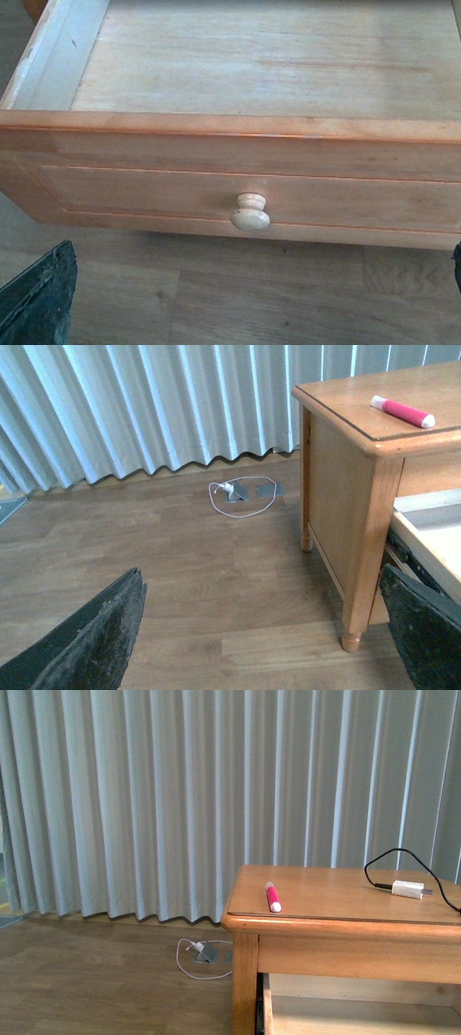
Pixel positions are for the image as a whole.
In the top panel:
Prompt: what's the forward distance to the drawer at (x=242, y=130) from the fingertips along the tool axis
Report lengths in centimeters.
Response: 13.4 centimeters

